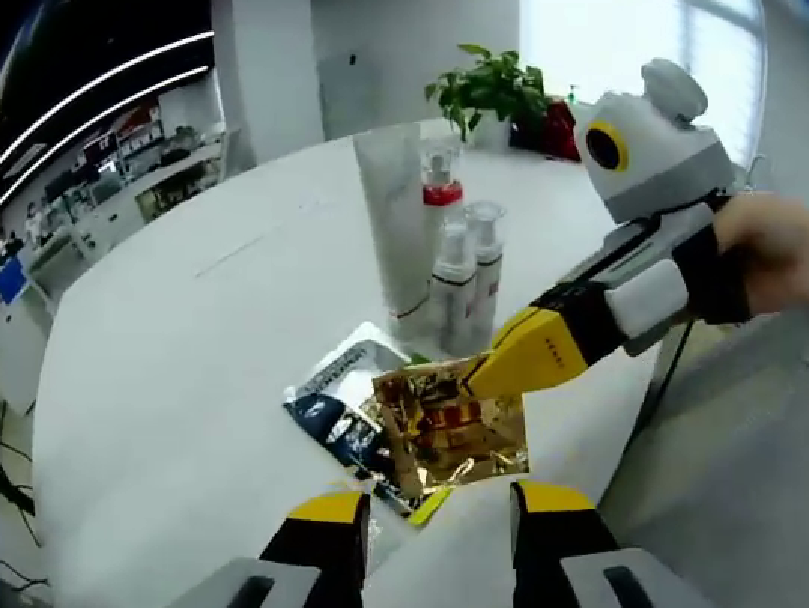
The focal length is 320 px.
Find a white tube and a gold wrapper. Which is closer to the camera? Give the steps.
White tube: at (387, 152), depth ~ 18.1 cm
Gold wrapper: at (451, 438), depth ~ 13.8 cm
Depths: 13.8 < 18.1
Answer: gold wrapper
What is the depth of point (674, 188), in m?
0.10
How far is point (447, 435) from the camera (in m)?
0.14
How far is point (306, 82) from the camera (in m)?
2.03
